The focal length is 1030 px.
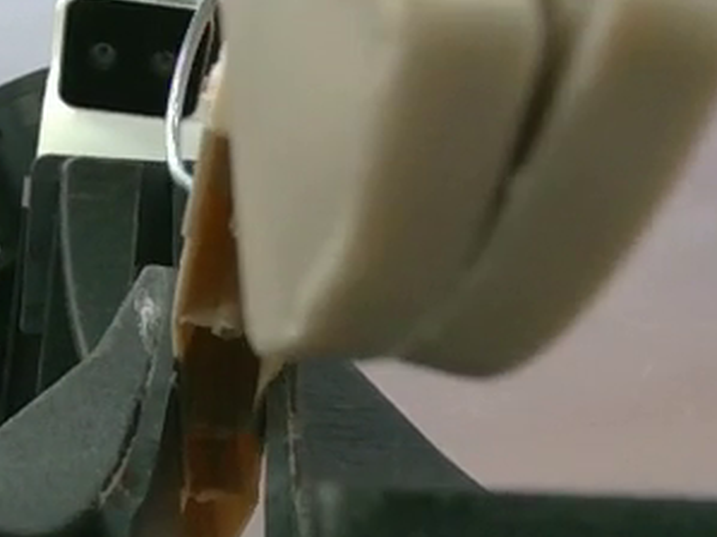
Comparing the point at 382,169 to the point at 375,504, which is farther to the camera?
the point at 382,169

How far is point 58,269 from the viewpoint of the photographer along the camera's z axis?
0.891ft

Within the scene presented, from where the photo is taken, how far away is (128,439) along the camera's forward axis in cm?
8.6

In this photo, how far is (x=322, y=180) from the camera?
6.3 centimetres

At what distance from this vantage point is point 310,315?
6.6cm

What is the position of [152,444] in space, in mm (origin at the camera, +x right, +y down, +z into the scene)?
(-17, 14, 86)

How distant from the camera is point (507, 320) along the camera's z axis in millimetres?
66

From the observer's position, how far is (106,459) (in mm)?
81

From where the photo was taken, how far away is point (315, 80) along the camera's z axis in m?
0.06

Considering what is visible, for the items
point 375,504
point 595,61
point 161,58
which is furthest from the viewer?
point 161,58

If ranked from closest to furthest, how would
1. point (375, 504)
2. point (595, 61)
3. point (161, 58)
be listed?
point (375, 504)
point (595, 61)
point (161, 58)

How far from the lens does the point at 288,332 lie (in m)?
0.07

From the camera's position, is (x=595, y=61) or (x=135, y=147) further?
(x=135, y=147)

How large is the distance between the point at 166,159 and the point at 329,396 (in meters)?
0.21

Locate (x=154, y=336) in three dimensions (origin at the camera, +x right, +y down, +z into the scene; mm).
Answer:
(-23, 7, 115)

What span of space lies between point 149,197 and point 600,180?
0.23 m

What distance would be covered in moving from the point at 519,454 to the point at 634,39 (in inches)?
31.78

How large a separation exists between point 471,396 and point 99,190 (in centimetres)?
58.7

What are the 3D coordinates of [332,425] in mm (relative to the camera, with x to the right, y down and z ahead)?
(-2, 13, 91)

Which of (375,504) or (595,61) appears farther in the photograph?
(595,61)

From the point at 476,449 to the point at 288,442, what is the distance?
0.77 metres

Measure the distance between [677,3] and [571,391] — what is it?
0.79 m

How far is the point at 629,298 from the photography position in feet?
2.64
